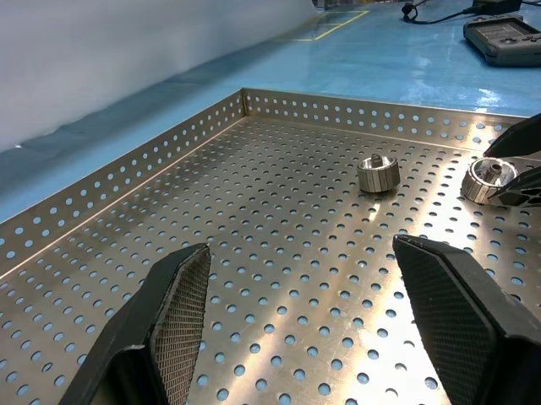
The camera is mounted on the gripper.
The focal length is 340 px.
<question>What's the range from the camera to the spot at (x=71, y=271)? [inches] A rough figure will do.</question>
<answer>~10 in</answer>
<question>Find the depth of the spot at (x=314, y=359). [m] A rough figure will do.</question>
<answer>~0.19 m</answer>
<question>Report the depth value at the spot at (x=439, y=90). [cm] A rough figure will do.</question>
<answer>~47 cm</answer>
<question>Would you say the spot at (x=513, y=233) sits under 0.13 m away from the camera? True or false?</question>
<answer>False</answer>
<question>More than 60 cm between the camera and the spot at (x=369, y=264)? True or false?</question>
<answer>False</answer>
